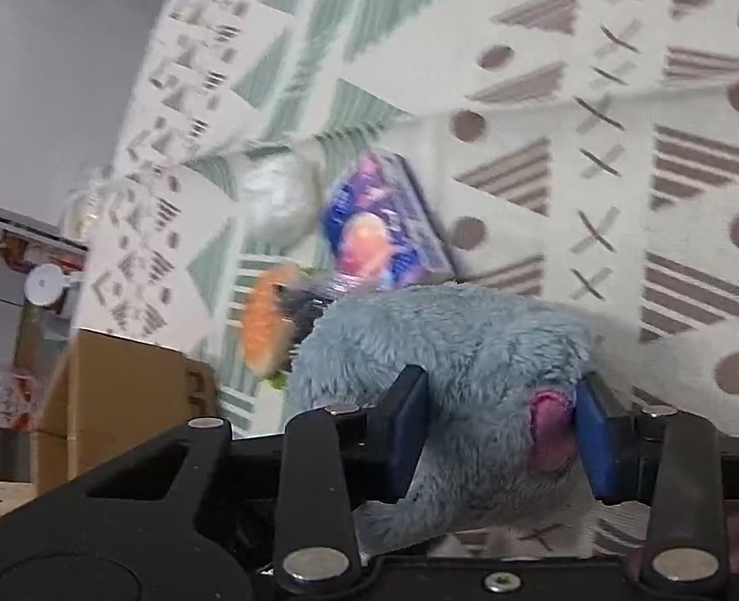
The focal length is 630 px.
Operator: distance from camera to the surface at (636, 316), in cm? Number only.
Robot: 19.8
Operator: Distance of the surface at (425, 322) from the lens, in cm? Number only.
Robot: 15.5
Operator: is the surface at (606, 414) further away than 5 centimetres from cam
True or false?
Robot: true
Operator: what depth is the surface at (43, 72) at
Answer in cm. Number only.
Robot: 137.3
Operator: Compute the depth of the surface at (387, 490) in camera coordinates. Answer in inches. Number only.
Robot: 4.0
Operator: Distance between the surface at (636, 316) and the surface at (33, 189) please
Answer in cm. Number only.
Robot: 155.8
